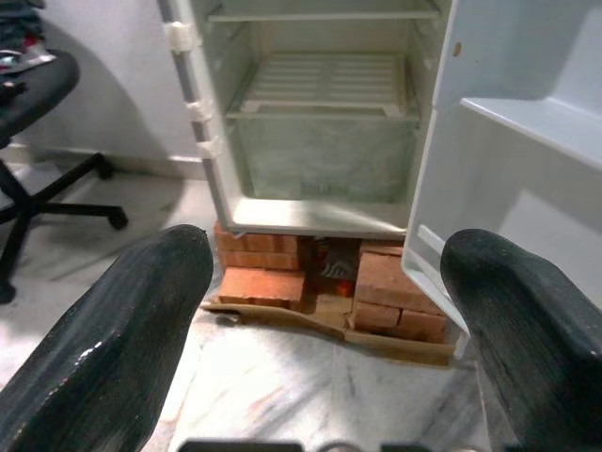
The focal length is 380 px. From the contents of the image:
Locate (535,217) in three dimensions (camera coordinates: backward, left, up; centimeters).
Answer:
(-47.9, -29.7, 1.0)

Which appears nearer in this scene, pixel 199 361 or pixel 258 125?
pixel 258 125

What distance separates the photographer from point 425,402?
0.81 metres

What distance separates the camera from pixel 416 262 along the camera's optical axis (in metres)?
0.66

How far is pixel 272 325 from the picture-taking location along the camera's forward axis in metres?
0.95

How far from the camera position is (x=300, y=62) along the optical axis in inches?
33.82

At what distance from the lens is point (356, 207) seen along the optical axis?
2.881 ft

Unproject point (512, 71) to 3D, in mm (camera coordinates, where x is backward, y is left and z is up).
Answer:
(-429, -240, 176)

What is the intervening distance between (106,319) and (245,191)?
0.85m

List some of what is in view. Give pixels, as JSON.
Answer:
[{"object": "ribbed wire shelf", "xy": [324, 81]}, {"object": "clear crisper drawer", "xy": [324, 159]}]

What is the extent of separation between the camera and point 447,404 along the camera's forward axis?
0.80m

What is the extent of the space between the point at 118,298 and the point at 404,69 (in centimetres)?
87.8

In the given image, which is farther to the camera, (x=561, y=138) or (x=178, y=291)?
(x=561, y=138)

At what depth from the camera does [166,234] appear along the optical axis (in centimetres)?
8.6

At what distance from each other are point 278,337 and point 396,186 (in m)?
0.45

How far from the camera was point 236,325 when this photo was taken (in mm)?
953

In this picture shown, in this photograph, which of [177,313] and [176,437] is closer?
[177,313]

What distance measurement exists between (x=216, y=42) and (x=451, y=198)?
1.587 feet
